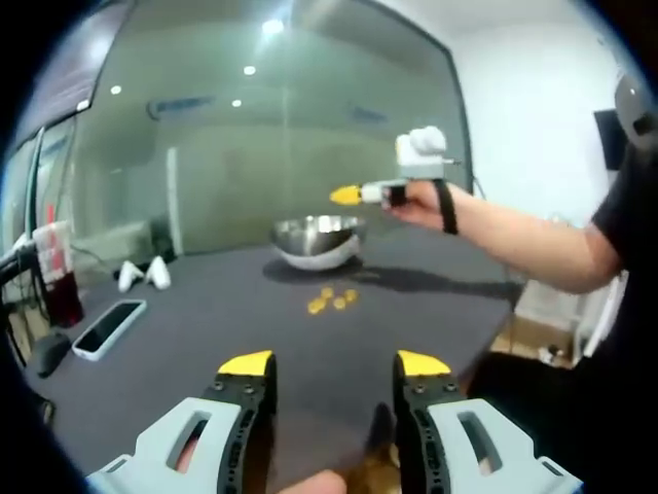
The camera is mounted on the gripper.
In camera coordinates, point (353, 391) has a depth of 0.15 m.
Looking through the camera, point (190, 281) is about 0.37 m away.
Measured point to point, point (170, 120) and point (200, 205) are 0.34 m apart.
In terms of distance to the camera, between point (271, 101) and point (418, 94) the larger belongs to point (418, 94).
